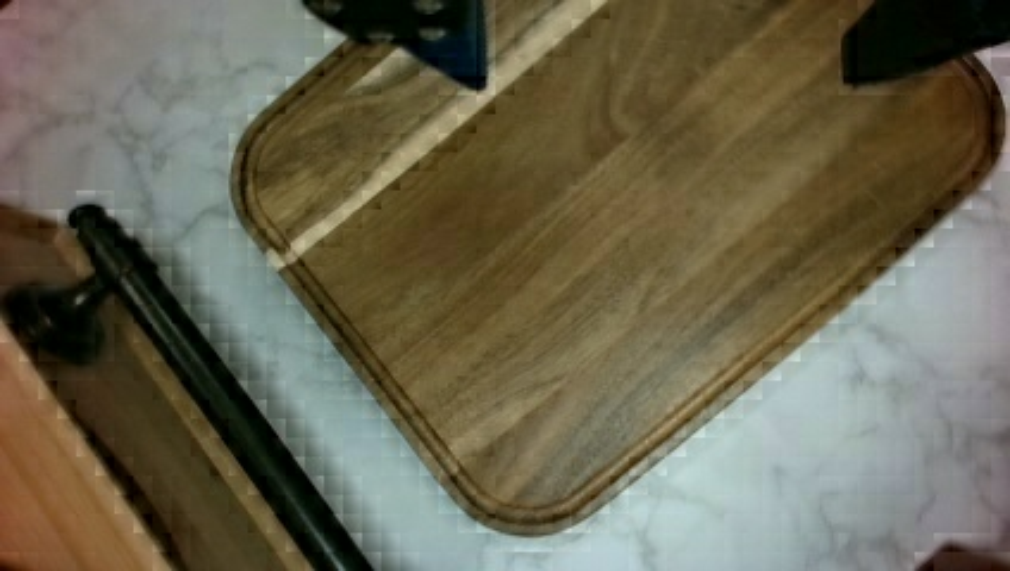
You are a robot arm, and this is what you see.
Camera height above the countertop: 43.7 cm
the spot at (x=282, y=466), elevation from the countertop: 9.2 cm
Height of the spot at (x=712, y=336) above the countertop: 1.7 cm
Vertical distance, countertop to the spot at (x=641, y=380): 1.8 cm
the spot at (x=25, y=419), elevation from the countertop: 13.2 cm
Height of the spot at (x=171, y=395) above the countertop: 2.8 cm
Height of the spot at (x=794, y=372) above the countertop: 0.0 cm
